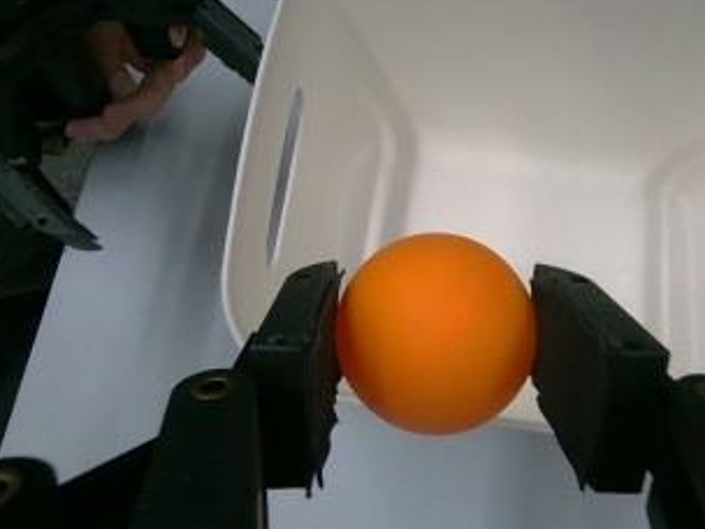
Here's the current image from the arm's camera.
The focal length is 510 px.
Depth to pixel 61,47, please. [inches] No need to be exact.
That's 9 in.
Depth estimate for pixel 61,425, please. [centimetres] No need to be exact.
It's roughly 29 cm from the lens.
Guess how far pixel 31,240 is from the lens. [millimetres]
Around 537 mm.
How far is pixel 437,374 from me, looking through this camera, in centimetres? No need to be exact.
It's roughly 7 cm from the lens.
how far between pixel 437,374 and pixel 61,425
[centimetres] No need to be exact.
Roughly 29 cm.
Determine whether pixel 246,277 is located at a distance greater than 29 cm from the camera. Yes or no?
No
